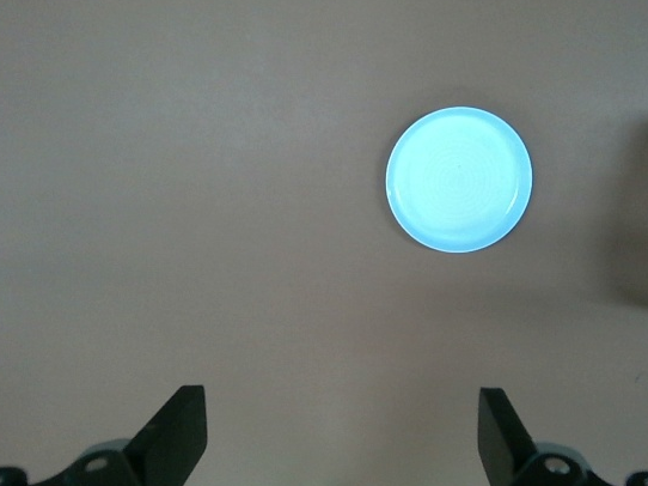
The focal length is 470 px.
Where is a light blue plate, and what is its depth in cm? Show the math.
Position in the image: (458, 174)
Edge pixels: (386, 179), (531, 179)
Size in the image = 531 − 386 = 145 px
Real size ≈ 18.5 cm
Distance = focal length × real size / size in the image = 470 × 18.5 / 145 = 60.0 cm
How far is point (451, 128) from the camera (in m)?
0.595
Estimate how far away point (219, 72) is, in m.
0.609
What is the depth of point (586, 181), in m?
0.601
